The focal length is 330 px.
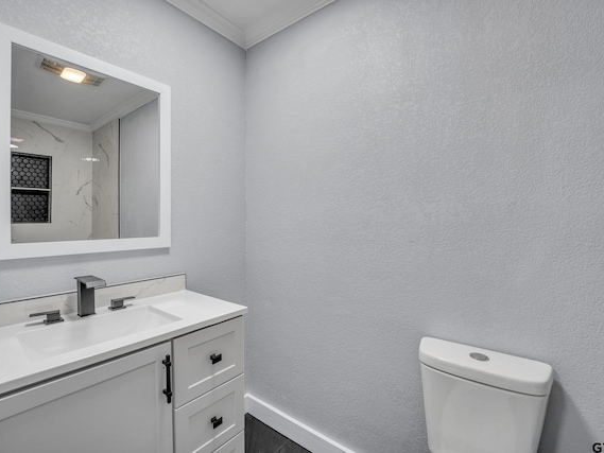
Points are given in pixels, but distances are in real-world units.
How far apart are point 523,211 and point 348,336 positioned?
930 mm

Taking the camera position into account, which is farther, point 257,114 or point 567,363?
point 257,114

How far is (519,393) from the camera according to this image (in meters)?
1.01

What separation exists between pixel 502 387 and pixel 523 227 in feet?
1.78

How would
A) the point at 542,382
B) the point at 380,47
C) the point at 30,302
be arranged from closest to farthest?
the point at 542,382 < the point at 30,302 < the point at 380,47

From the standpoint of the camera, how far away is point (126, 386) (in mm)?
1050

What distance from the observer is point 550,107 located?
3.59ft

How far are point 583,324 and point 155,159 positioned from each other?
184 centimetres

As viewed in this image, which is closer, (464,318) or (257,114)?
(464,318)

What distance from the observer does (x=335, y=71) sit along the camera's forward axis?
1.61 metres

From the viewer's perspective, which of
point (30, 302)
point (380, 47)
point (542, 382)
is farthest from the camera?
point (380, 47)

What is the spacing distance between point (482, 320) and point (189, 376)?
1119mm

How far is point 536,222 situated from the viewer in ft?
3.68

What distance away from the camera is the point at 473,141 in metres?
1.23

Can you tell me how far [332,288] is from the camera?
165cm

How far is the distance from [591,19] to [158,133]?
5.72 ft

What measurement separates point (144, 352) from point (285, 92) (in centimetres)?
144

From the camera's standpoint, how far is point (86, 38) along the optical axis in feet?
4.49

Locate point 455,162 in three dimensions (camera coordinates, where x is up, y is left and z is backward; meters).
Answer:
(0.25, -0.61, -1.28)

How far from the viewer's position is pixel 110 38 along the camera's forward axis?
1.44 m

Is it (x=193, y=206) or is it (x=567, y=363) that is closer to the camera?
(x=567, y=363)

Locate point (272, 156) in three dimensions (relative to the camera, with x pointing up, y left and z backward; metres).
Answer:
(0.41, 0.17, -1.89)

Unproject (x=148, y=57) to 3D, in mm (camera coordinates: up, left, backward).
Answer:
(807, 735, -1568)
